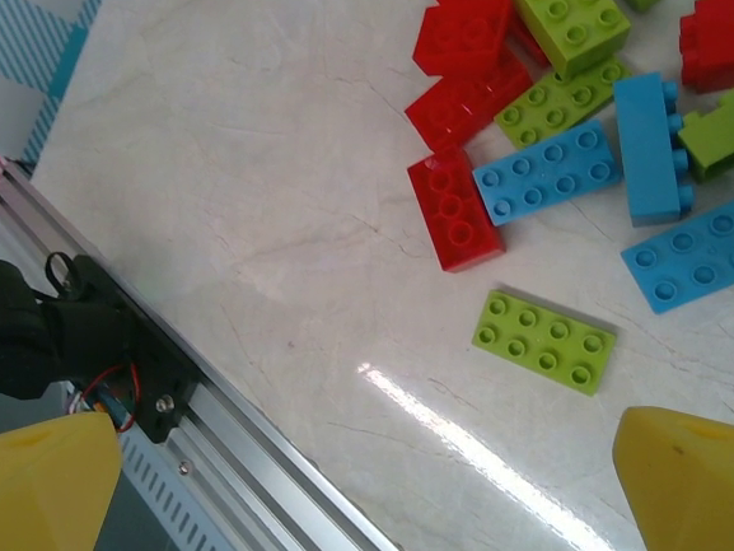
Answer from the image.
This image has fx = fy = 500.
Hooking the lime brick seen at <567, 350> and towing it rightward across the picture would take it which way, away from the centre or toward the centre?
Answer: away from the centre
Suppose the lime brick seen at <567, 350> and a cup placed at the exact middle of the image trade positions. Which way does the lime brick seen at <567, 350> travel, left or right?
Answer: left
Suppose the light blue lego seen at <649, 121> gets nudged to the left in the picture; would it end up more centred?
Answer: yes
